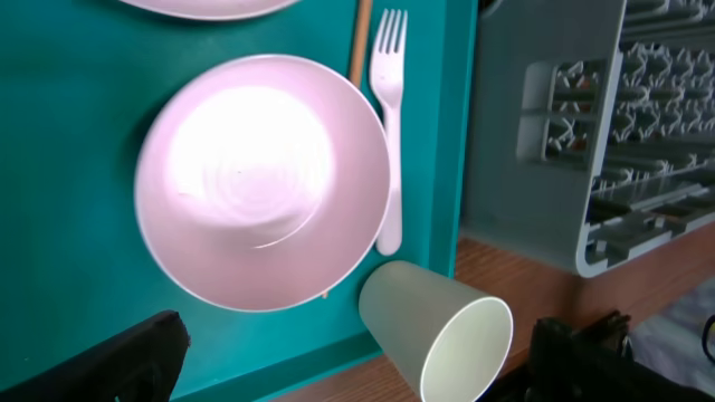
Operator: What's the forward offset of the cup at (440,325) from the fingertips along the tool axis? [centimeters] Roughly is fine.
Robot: ~8 centimeters
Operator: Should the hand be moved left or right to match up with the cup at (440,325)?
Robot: right
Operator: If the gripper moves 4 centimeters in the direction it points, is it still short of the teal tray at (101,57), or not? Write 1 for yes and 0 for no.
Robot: 1
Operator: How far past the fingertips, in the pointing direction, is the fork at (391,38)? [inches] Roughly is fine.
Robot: ~7 inches
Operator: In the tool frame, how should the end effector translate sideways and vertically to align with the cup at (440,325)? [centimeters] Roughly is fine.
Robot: 4 centimeters to the right / 7 centimeters down
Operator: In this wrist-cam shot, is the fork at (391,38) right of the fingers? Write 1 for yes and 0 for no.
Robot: 1
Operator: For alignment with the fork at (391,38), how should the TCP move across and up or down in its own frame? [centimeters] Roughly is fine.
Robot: 2 centimeters to the right / 6 centimeters up
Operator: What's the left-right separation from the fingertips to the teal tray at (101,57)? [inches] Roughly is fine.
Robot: 4 inches to the left
